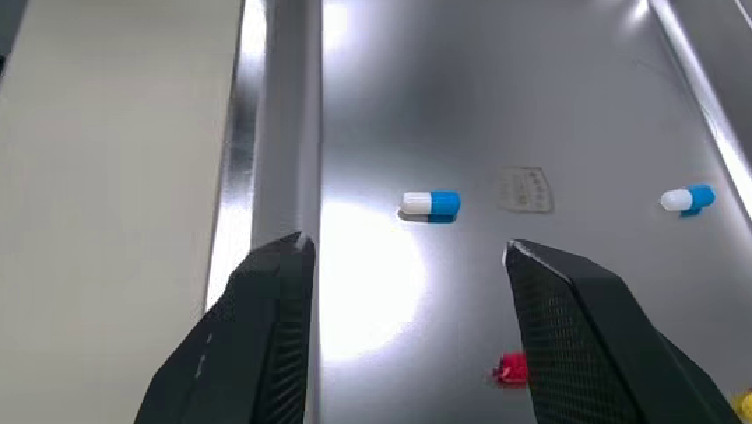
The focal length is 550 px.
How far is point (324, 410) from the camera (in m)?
0.147
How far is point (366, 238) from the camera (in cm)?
17.4
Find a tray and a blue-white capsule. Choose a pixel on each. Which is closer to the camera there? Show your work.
Tray: at (485, 42), depth ≈ 22.7 cm
Blue-white capsule: at (432, 203), depth ≈ 18.0 cm
Comparison: 18.0 < 22.7
Closer: blue-white capsule
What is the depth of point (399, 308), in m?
0.163
